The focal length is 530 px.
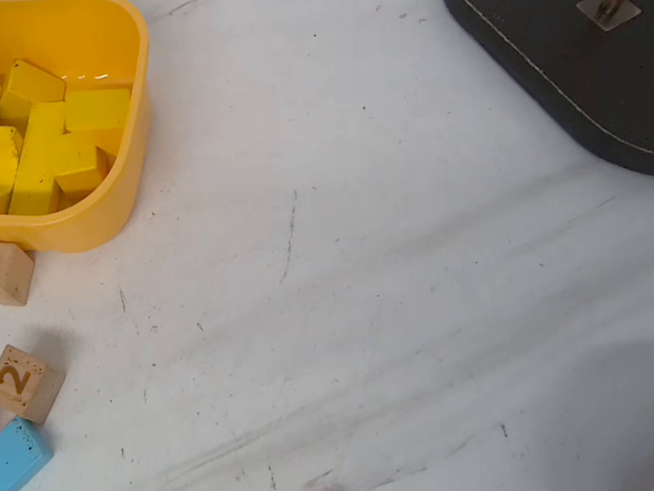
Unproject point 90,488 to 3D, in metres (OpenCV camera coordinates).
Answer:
(-0.130, 0.127, 0.267)

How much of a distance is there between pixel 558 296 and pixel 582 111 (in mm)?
104

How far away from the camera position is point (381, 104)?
385 millimetres

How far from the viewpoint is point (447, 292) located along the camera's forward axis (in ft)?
1.098

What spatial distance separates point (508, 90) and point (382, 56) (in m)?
0.081

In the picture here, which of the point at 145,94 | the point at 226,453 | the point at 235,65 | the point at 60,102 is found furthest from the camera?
the point at 235,65

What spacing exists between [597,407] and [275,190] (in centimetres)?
20.0

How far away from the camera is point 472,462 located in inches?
11.74

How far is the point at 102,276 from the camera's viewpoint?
31.7cm

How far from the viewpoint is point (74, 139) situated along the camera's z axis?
32.0 cm

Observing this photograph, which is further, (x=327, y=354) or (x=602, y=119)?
(x=602, y=119)

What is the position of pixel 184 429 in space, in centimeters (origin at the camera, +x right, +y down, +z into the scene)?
(-8.1, 9.7, 28.6)

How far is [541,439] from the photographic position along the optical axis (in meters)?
0.307

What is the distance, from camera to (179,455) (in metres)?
0.280

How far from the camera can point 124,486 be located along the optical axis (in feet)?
0.886

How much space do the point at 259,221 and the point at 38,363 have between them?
159 millimetres

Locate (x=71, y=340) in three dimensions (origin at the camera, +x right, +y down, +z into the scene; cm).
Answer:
(-15.8, 5.5, 29.8)

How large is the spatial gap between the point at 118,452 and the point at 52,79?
10.21 inches

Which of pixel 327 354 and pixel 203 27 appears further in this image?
pixel 203 27

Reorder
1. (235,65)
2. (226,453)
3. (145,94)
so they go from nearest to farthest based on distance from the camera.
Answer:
1. (226,453)
2. (145,94)
3. (235,65)

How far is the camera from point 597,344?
33.0 centimetres

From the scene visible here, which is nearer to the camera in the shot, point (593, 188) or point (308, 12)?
point (593, 188)

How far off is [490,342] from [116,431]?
0.212 meters
